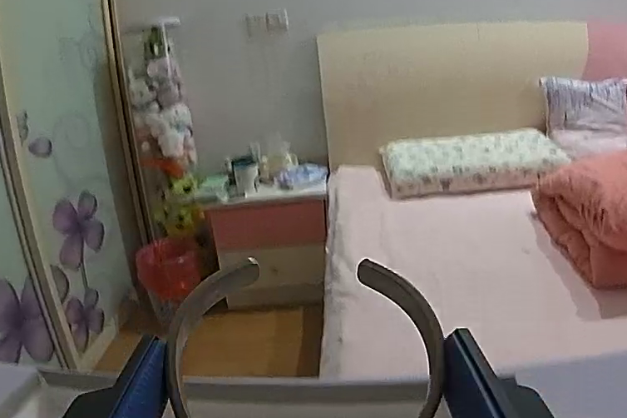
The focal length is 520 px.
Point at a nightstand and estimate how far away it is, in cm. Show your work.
Position in the image: (273, 226)
Opposite edges: (264, 187), (274, 305)
Size in the image = sqrt((274 - 264)^2 + (305 - 187)^2) = 118 px
Actual size ≈ 46.5 cm
Distance = focal length * actual size / size in the image = 520 * 46.5 / 118 = 204.9 cm
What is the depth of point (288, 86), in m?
2.081
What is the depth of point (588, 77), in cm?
187.8
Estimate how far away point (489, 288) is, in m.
1.047
